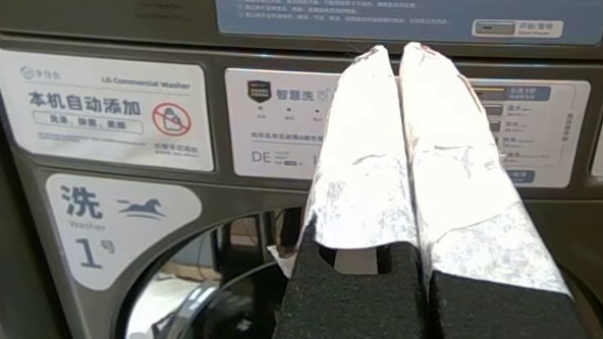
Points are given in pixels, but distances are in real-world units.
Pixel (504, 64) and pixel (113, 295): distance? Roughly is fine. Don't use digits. Forty-six centimetres.
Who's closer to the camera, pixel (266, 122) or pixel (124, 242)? Pixel (266, 122).
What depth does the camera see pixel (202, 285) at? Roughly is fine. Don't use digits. Sixty-eight centimetres.
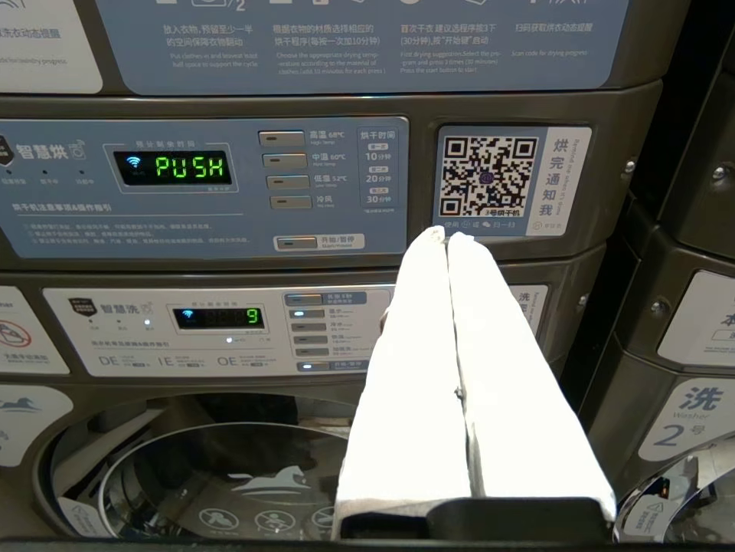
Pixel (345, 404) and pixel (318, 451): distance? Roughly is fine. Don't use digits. Eleven centimetres.
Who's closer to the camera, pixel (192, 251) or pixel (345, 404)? Pixel (192, 251).
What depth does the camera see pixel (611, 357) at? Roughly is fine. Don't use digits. Fifty centimetres.
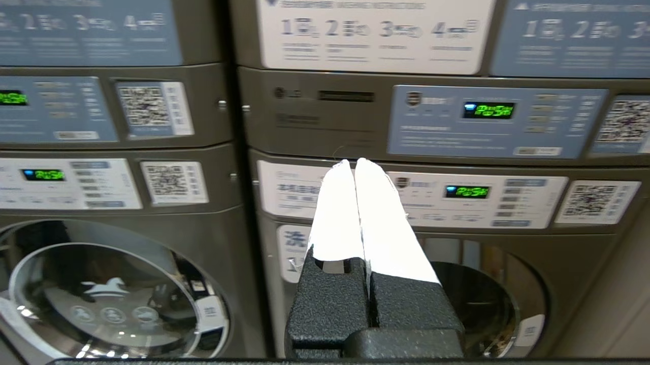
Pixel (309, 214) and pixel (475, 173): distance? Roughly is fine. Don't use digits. Twenty-seven centimetres.
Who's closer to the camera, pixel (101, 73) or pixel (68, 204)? Pixel (101, 73).
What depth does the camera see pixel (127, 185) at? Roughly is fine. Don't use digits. Fifty-seven centimetres.
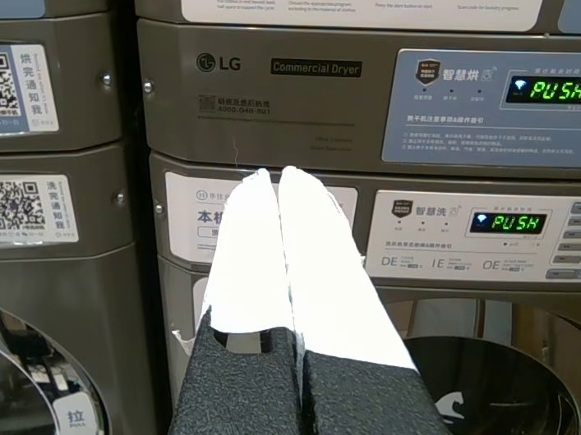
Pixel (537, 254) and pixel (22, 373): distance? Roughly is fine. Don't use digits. Sixty-three centimetres.
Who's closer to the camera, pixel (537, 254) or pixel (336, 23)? Pixel (336, 23).
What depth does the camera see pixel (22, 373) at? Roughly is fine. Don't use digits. Sixty-eight centimetres.
